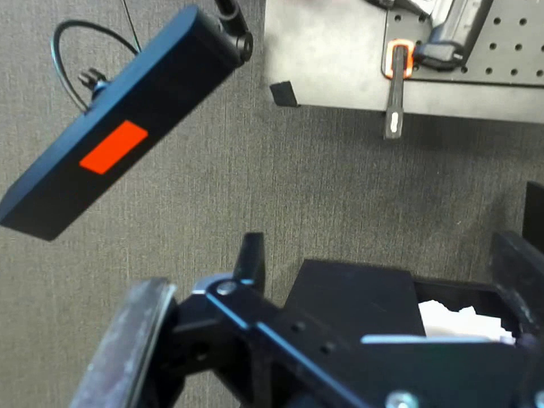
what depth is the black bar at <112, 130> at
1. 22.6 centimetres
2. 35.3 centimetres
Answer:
1
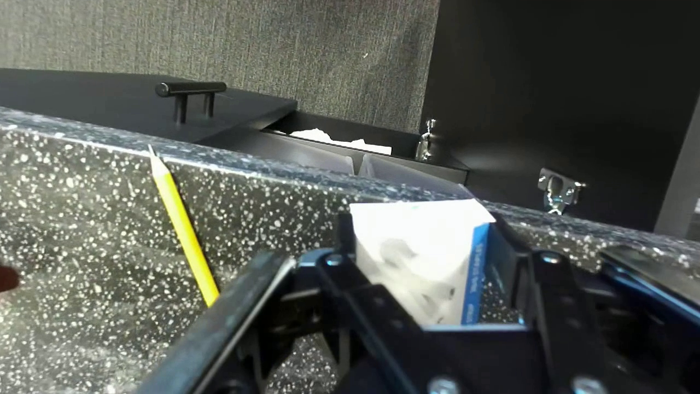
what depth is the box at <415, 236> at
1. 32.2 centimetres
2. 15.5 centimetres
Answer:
2
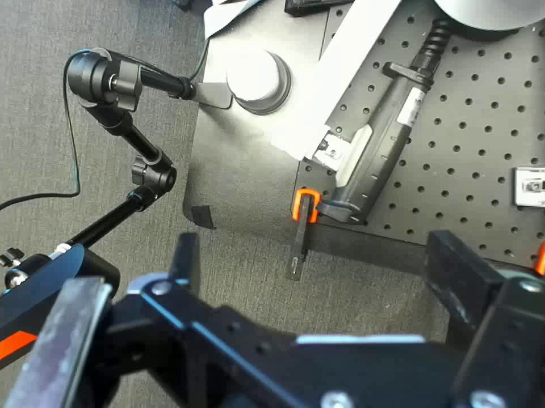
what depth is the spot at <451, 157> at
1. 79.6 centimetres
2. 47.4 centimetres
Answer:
2
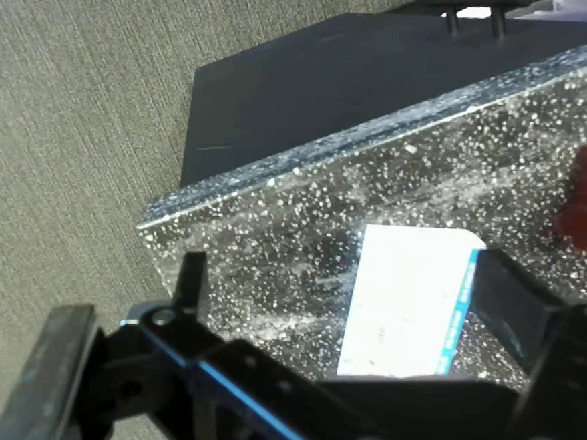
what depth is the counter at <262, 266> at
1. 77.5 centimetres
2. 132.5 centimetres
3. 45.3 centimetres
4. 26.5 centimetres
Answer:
4
